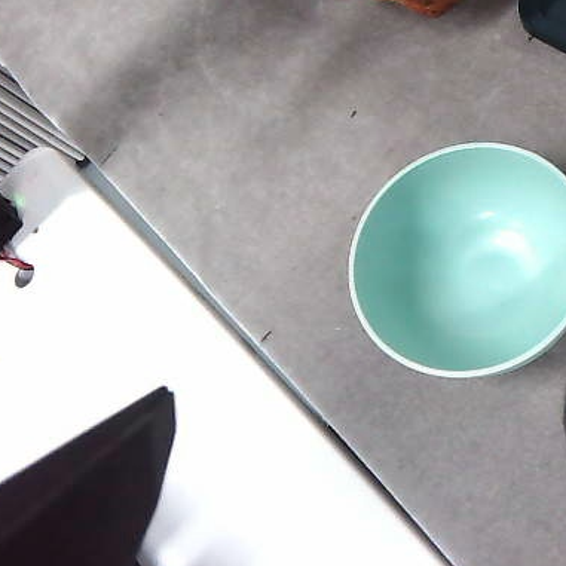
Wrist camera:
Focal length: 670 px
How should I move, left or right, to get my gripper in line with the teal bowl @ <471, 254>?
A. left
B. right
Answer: B
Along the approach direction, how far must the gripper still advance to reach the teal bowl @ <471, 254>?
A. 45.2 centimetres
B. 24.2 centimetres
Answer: B
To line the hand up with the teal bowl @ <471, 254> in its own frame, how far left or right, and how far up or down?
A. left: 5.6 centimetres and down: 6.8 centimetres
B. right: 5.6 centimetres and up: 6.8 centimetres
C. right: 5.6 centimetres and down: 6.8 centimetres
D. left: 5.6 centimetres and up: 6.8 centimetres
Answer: C
